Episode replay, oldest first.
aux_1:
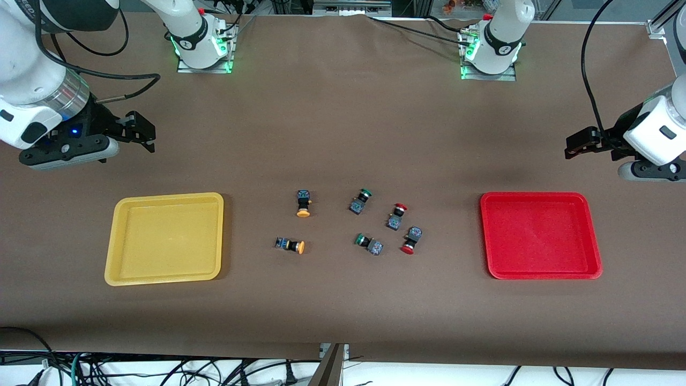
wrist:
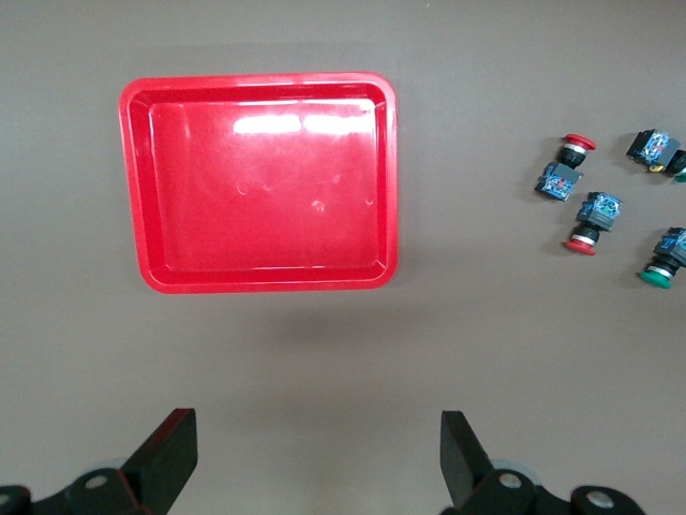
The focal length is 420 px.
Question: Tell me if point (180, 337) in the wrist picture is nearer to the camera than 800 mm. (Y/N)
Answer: Y

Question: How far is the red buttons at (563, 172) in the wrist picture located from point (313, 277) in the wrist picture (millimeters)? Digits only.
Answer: 339

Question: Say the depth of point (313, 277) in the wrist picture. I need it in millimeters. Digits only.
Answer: 542

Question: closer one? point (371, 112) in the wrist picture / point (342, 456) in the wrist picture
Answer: point (371, 112) in the wrist picture

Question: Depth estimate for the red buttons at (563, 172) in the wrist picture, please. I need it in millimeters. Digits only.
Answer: 510

